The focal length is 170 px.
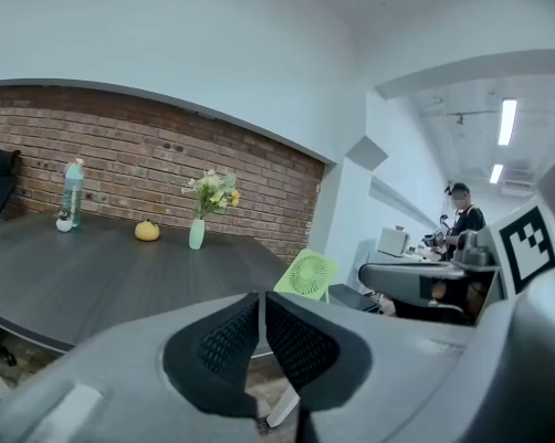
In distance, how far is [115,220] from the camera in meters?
0.643

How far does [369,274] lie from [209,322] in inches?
5.78

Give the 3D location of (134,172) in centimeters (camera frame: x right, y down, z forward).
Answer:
(-76.3, -25.3, 68.8)

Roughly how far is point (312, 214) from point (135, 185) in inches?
48.89

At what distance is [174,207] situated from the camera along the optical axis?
2.744 feet

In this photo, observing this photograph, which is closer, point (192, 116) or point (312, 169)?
point (192, 116)

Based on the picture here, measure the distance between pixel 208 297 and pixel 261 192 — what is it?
821 millimetres

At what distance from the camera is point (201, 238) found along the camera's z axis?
25.71 inches

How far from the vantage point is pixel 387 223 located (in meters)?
2.120

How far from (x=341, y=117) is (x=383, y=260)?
146.1cm

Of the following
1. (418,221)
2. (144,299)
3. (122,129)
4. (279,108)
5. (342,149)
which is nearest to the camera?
(144,299)

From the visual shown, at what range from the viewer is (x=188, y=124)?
0.778 m

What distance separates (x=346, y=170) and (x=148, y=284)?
132.9 cm

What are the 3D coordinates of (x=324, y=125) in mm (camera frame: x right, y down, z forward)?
(354, -698, 1095)

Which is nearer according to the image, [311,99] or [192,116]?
[192,116]

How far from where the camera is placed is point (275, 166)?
111.1 cm

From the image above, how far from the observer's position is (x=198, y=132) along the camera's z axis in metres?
0.816

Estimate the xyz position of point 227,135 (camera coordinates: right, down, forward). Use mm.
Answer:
(-301, -523, 905)

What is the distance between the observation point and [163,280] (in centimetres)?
37.3

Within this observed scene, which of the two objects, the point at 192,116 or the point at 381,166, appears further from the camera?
the point at 381,166

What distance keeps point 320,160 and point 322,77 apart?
662 millimetres

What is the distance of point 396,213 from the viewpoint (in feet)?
7.369

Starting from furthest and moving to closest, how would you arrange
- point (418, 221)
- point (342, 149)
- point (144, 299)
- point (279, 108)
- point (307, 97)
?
point (418, 221) → point (342, 149) → point (307, 97) → point (279, 108) → point (144, 299)
